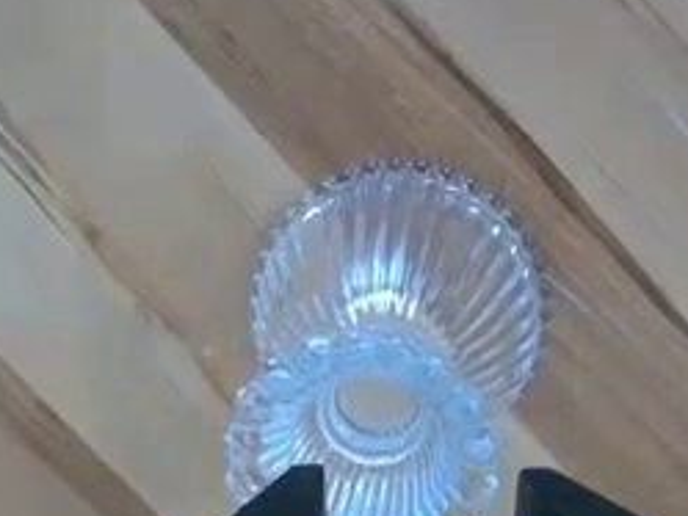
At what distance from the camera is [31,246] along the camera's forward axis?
21.9 cm

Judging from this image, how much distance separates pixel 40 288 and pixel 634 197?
0.465 ft

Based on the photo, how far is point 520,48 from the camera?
0.196 metres

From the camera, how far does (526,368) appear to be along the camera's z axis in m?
0.206

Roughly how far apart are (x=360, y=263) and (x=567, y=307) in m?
0.049

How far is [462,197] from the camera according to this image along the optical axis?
0.202 meters

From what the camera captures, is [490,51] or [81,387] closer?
[490,51]

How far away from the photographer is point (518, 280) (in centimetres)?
20.1

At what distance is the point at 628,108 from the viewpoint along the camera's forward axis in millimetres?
195

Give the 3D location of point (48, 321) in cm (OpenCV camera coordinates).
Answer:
(-7.3, 1.6, 22.2)

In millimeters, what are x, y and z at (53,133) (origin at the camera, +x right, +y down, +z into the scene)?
(-67, -28, 213)

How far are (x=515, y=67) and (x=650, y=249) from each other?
50 millimetres

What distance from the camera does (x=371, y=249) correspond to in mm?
202

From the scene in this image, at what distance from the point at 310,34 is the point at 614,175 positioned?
0.073 metres

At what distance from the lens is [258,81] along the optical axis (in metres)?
0.204

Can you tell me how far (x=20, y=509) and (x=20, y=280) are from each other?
0.063m

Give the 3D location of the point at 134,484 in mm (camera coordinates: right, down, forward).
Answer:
(-54, 59, 228)

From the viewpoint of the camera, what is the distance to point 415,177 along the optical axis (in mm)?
203

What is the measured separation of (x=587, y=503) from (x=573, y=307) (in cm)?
11.8
